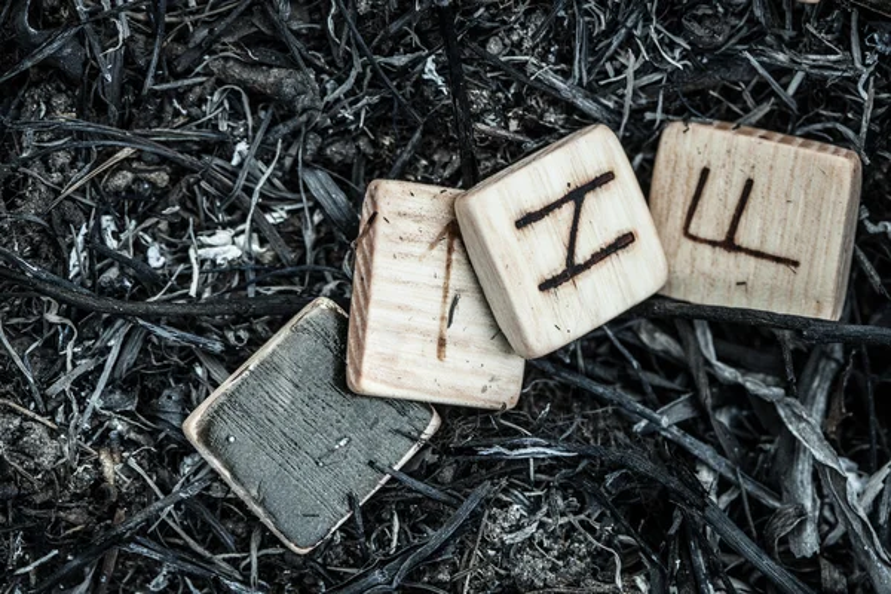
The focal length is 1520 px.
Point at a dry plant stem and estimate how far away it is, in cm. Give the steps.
Pixel: (664, 431)
Endpoints: (536, 360), (780, 502)
Size in the image = √((780 − 536)² + (502 − 360)²) = 282 px
Physical size ≈ 3.6 cm
Depth = focal length × physical size ÷ size in the image = 1520 × 3.6 ÷ 282 = 19.4 cm
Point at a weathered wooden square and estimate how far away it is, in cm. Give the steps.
Pixel: (305, 429)
Endpoints: (293, 548), (320, 299)
Size in the image = √((320 − 293)² + (548 − 299)²) = 250 px
Physical size ≈ 3.0 cm
Depth = focal length × physical size ÷ size in the image = 1520 × 3.0 ÷ 250 = 18.2 cm
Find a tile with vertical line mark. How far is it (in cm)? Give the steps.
Pixel: (422, 308)
Endpoints: (380, 180), (455, 403)
Size in the image = √((455 − 380)² + (403 − 180)²) = 235 px
Physical size ≈ 2.9 cm
Depth = focal length × physical size ÷ size in the image = 1520 × 2.9 ÷ 235 = 18.8 cm
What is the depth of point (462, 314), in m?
0.19
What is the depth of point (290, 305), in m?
0.19
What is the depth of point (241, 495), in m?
0.18
